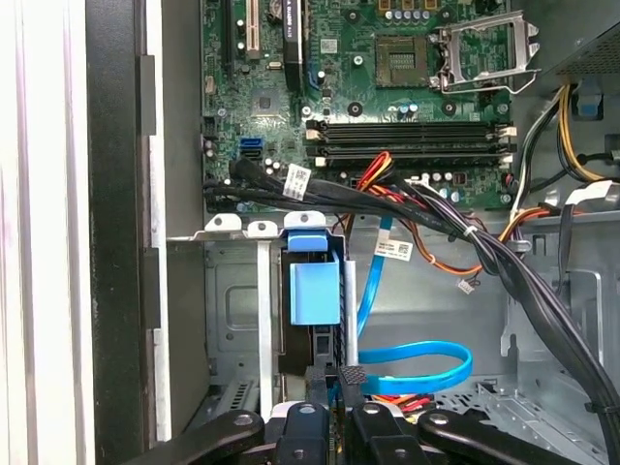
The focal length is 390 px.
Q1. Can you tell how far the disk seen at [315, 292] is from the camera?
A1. Around 16.1 cm

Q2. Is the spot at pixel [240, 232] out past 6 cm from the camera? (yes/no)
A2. Yes

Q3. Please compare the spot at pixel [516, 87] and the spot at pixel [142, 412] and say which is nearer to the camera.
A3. The spot at pixel [142, 412]

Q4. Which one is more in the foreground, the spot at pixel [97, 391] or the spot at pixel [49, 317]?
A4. The spot at pixel [97, 391]

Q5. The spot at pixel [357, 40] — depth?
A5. Around 30.4 cm

